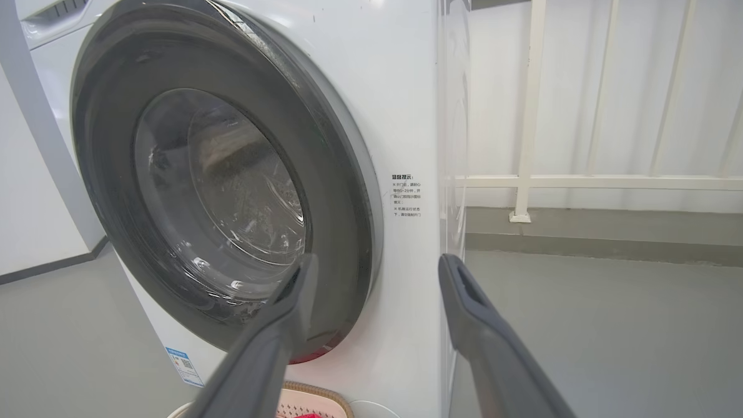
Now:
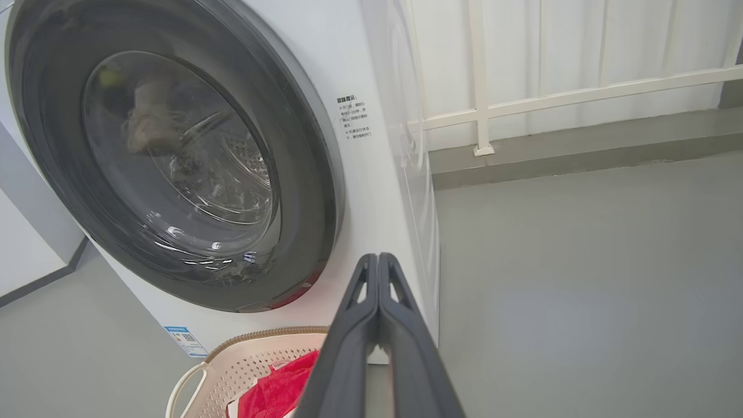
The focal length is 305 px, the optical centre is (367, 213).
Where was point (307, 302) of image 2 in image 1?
[322, 363]
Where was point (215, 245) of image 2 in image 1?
[234, 284]
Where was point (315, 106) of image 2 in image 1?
[369, 179]
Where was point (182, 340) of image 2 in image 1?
[180, 364]
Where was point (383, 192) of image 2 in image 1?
[422, 273]
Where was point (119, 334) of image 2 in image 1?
[121, 338]
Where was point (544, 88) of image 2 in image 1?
[591, 166]
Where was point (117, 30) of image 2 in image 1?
[189, 71]
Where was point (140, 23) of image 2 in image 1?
[212, 69]
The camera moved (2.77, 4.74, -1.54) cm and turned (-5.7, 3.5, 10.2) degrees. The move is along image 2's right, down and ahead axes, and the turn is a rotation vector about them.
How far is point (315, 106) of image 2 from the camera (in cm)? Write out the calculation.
Same point in image 1: (369, 179)
Lens distortion: small
Without the rotation = (369, 179) rotated by (5.7, -3.5, -10.2) degrees = (341, 150)
Parallax in y = 150 − 106 = 44 px
Pixels from centre = 150 − 213 = -63 px
Depth = (focal length × move down − pixels from centre × move ahead) ÷ parallax = (305 × 4.74 − (-63) × (-1.54)) ÷ 44 = (1445.7 − 97.02) ÷ 44 = 1348.68 ÷ 44 = 30.7 cm
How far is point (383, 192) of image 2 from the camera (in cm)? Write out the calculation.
Same point in image 1: (422, 273)
Lens distortion: small
Without the rotation = (422, 273) rotated by (5.7, -3.5, -10.2) degrees = (409, 233)
Parallax in y = 233 − 192 = 41 px
Pixels from centre = 233 − 213 = 20 px
Depth = (focal length × move down − pixels from centre × move ahead) ÷ parallax = (305 × 4.74 − 20 × (-1.54)) ÷ 41 = (1445.7 − (-30.8)) ÷ 41 = 1476.5 ÷ 41 = 36.0 cm
